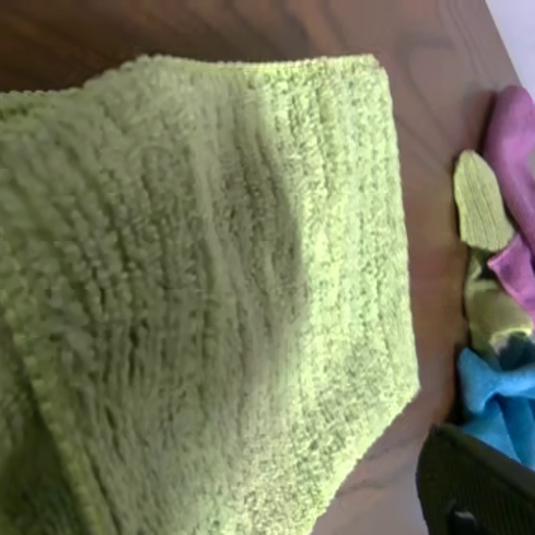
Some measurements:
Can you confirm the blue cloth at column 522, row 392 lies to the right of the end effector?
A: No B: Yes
B

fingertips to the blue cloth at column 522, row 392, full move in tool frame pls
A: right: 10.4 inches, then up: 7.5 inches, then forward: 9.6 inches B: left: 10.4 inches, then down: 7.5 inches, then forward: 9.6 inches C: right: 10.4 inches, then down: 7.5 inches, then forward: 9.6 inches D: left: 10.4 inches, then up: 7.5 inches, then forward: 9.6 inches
C

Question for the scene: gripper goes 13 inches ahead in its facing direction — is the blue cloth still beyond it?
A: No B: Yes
A

